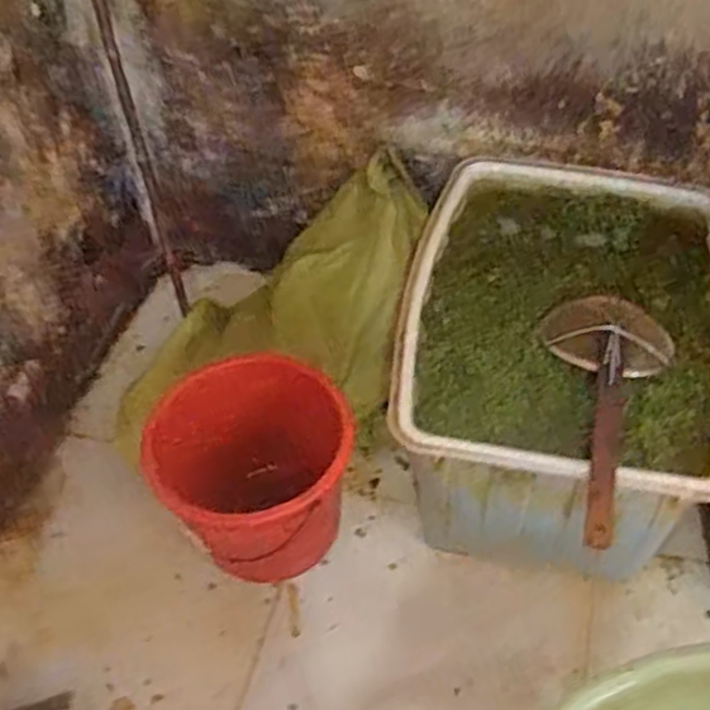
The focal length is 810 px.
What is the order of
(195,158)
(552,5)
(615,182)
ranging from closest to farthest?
(552,5)
(615,182)
(195,158)

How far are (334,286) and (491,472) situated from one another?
70.3cm

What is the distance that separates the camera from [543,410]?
1.27m

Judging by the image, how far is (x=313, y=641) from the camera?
4.869 feet

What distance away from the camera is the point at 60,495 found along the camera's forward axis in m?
1.68

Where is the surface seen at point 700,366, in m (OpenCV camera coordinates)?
(0.593, 0.019, 1.327)

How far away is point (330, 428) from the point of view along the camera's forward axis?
1.38m

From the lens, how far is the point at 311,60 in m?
1.66

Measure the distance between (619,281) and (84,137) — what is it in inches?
43.64

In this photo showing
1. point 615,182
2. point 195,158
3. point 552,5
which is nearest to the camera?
point 552,5

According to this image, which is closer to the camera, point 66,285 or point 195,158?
point 66,285

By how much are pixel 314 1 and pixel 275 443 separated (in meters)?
0.83

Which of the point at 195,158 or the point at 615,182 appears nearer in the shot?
the point at 615,182

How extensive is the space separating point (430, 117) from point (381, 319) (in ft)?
1.40

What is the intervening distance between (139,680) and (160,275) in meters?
0.98

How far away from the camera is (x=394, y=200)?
1750 millimetres

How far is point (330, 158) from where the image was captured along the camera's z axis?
1.78m

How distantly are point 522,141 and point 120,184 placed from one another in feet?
2.91

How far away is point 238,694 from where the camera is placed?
4.711ft

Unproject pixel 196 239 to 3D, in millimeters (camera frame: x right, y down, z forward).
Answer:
(-372, -273, 2016)

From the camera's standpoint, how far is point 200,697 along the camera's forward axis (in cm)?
143.4

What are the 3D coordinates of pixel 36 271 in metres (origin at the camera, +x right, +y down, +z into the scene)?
(-0.602, -0.156, 1.638)

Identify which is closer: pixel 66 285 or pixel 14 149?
pixel 14 149
